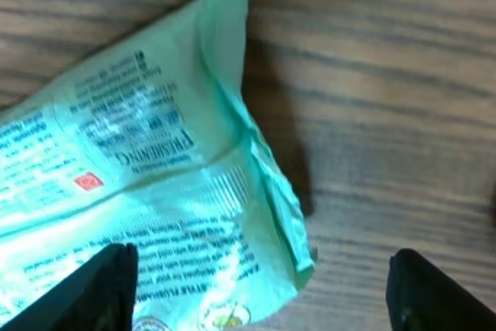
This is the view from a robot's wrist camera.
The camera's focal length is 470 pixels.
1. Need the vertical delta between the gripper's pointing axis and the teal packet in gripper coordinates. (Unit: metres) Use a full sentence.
Looking through the wrist camera, the vertical separation between the gripper's forward line and the teal packet is 0.013 metres up.
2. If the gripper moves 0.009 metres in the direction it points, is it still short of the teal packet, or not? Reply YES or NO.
YES
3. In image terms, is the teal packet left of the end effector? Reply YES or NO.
YES
